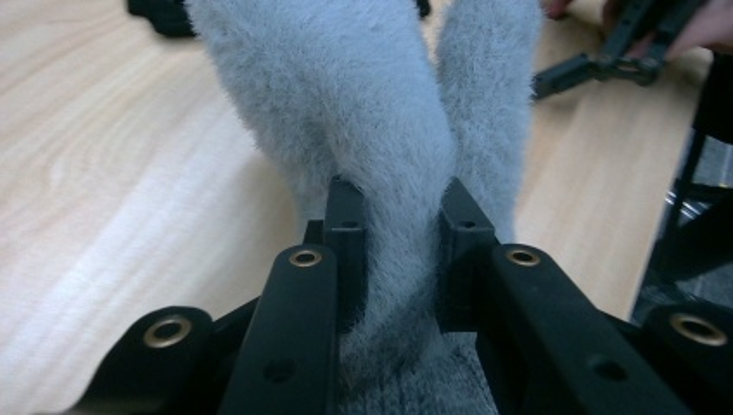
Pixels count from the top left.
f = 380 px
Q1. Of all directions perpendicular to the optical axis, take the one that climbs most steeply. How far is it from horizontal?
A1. Roughly 26 deg

